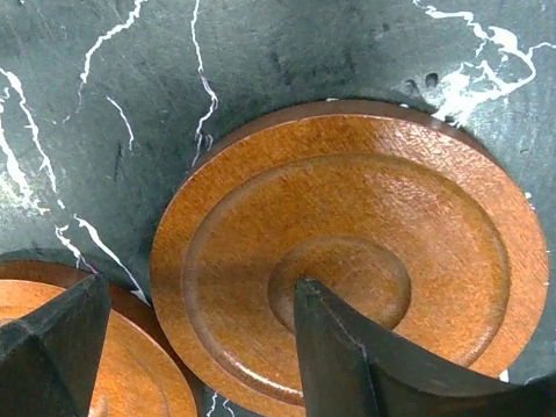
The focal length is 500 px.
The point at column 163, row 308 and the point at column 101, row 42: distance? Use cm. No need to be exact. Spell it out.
eight centimetres
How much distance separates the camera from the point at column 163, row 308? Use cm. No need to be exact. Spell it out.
fifteen centimetres
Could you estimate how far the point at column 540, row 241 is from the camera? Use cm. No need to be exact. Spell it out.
thirteen centimetres
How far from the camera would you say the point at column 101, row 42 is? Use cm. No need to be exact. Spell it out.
thirteen centimetres
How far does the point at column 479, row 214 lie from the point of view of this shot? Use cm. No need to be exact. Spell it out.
thirteen centimetres
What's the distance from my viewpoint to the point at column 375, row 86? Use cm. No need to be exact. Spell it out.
thirteen centimetres
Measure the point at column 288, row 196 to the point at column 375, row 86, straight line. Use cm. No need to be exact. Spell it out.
three centimetres
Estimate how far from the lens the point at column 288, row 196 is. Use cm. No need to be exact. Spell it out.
thirteen centimetres
